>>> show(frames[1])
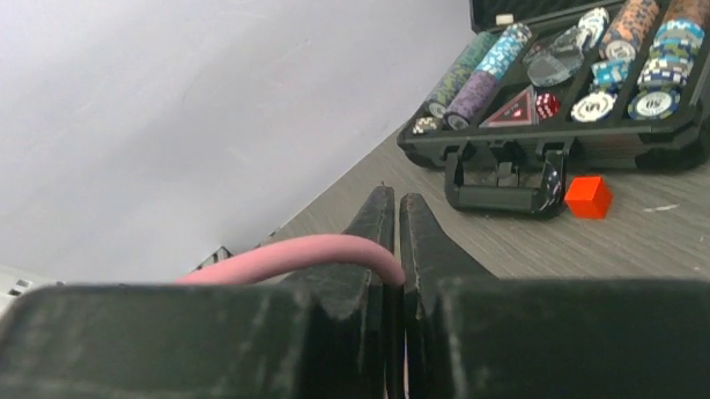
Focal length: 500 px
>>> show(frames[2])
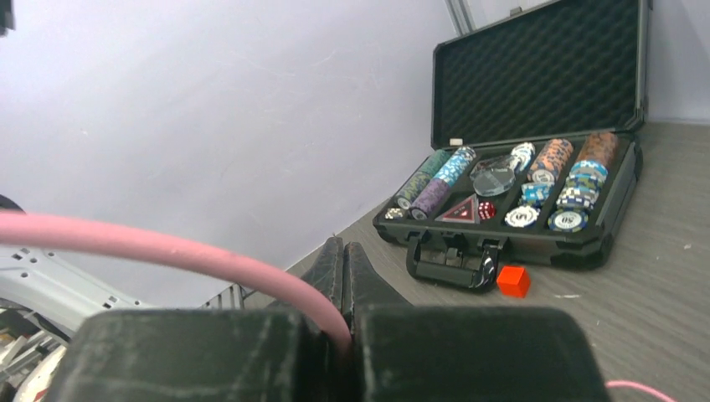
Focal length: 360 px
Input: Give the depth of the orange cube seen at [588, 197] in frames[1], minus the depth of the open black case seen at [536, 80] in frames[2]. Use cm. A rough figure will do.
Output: -17 cm.
